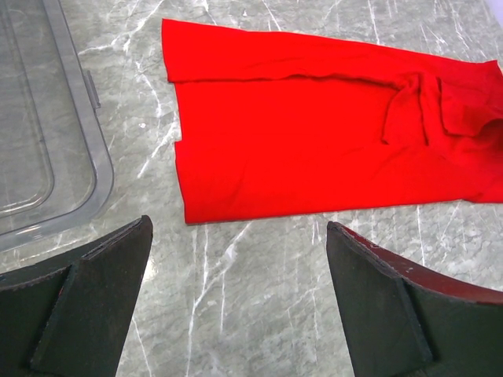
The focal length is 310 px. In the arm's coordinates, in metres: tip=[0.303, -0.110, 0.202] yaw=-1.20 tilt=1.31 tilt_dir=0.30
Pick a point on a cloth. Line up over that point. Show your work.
Cloth: pixel (301, 123)
Going straight down, the gripper lands at: (195, 278)
Offset right in the picture ≈ 0.122 m
Offset up in the picture ≈ 0.208 m
Picture right, in the arm's axes = (cos(yaw), sin(yaw)) = (cos(-1.20), sin(-1.20)) = (0.362, -0.932)
Picture up, in the arm's axes = (-sin(yaw), cos(yaw)) = (0.932, 0.362)
Move = offset right × picture right + offset up × picture up = 0.122 × (0.362, -0.932) + 0.208 × (0.932, 0.362) = (0.238, -0.038) m
Target = tip + move = (0.303, -0.110) + (0.238, -0.038) = (0.541, -0.148) m
Length of the move = √(0.238² + (-0.038)²) = 0.241 m
Lined up already (within 0.02 m)? 0.241 ≥ 0.02, so no
